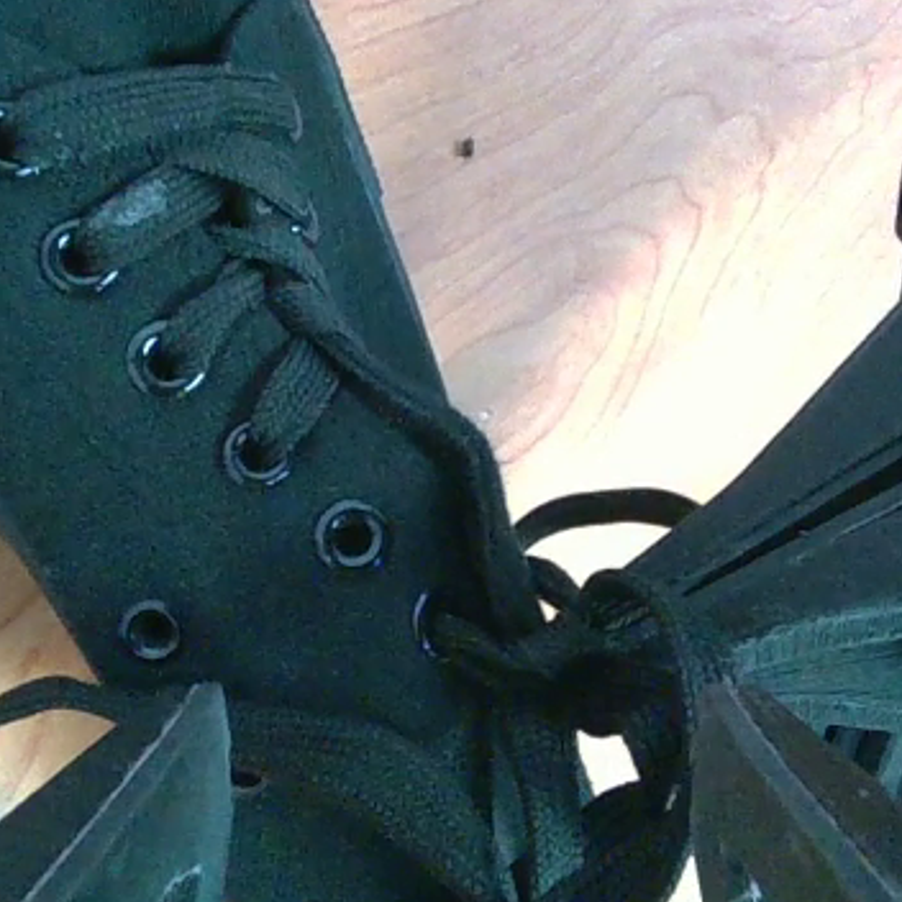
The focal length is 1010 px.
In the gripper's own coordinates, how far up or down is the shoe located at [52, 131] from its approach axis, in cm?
Move the gripper 4.8 centimeters up.
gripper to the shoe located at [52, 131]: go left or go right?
The shoe? left.
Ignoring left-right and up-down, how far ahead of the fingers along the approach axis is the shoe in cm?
Around 5.1 centimeters to go.
